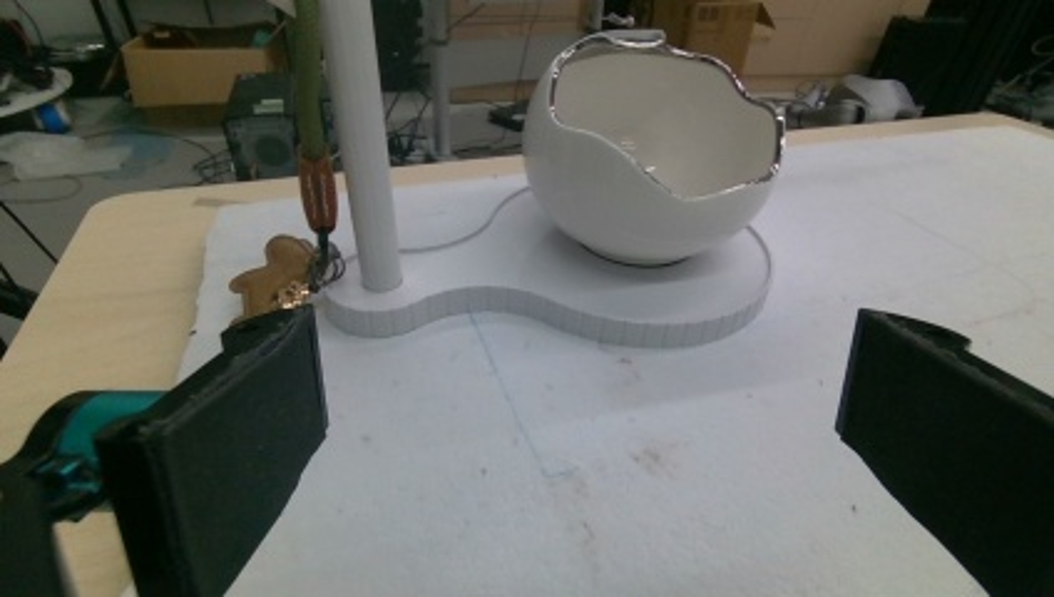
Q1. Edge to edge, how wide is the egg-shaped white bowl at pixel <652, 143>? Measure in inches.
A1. Somewhere near 4.8 in.

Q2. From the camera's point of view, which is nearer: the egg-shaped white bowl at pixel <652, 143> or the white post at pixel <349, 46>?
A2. The closer one is the white post.

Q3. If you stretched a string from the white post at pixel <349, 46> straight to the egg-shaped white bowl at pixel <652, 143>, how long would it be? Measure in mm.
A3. Straight line: 198 mm.

